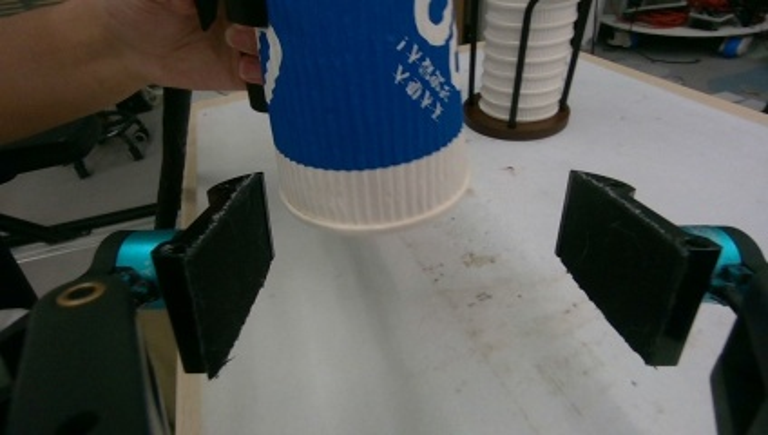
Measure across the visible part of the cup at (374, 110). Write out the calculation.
Physical span ≈ 6.1 cm
Edge pixels: (270, 119), (461, 104)
Span in pixels = √((461 - 270)² + (119 - 104)²) = 192 px
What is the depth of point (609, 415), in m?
0.176
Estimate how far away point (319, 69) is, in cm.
10.4
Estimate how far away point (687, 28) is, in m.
2.283
